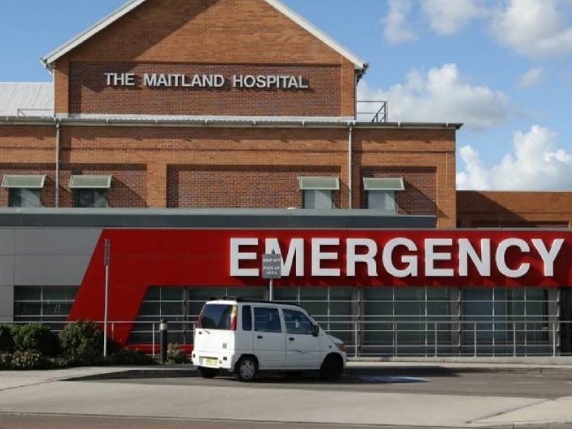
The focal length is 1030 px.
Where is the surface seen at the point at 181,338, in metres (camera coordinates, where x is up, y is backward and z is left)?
(-3.56, -29.65, 3.00)

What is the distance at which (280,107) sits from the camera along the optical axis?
4081 cm

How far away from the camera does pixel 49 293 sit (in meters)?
29.6

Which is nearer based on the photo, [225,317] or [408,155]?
[225,317]

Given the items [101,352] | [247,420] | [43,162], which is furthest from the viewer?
[43,162]

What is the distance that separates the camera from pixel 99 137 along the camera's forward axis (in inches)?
1528

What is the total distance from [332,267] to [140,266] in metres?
5.58

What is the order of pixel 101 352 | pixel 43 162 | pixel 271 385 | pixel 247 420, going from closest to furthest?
pixel 247 420 → pixel 271 385 → pixel 101 352 → pixel 43 162

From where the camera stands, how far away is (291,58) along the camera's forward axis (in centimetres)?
4094

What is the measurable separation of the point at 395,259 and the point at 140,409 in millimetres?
14978

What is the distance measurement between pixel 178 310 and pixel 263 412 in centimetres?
1374

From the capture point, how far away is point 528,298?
31.0 meters

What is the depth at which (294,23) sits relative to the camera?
4100 cm

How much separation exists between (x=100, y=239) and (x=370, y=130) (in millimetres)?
13734

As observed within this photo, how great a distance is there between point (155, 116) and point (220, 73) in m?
3.10

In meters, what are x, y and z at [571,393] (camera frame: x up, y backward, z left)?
(-3.61, -20.77, -5.76)

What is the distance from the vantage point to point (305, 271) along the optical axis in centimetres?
3025

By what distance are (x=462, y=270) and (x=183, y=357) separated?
8980 mm

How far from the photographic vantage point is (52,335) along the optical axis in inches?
1023

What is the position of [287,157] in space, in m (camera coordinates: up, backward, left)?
(2.18, -39.31, -0.04)

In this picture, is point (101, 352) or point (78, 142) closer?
point (101, 352)

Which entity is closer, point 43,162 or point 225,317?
point 225,317

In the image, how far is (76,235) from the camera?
2948 cm
